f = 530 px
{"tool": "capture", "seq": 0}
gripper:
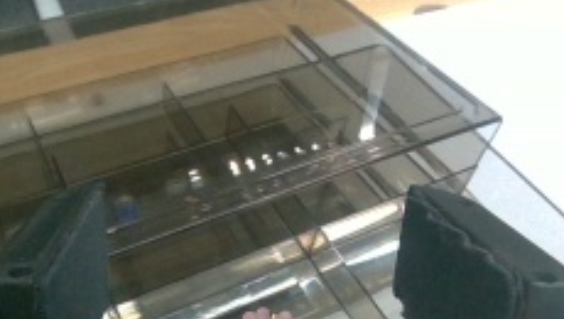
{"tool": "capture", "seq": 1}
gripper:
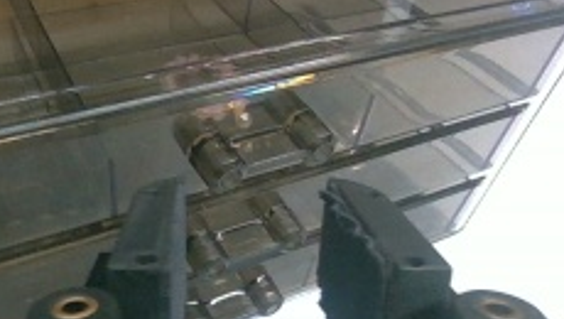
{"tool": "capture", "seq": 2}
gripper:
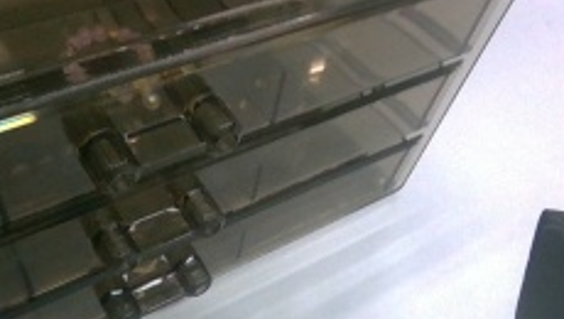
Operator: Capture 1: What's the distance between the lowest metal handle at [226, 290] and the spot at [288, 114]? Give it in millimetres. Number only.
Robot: 67
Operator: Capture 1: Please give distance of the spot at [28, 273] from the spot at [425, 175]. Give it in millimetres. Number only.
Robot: 134
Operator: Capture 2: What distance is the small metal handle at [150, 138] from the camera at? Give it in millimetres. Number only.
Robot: 117
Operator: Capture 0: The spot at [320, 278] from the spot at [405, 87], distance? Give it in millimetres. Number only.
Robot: 87
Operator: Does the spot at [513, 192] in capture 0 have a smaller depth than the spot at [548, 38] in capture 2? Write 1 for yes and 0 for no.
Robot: 1
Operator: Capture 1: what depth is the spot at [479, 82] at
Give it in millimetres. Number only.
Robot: 170
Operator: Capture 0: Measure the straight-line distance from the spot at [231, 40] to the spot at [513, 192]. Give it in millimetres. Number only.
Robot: 157
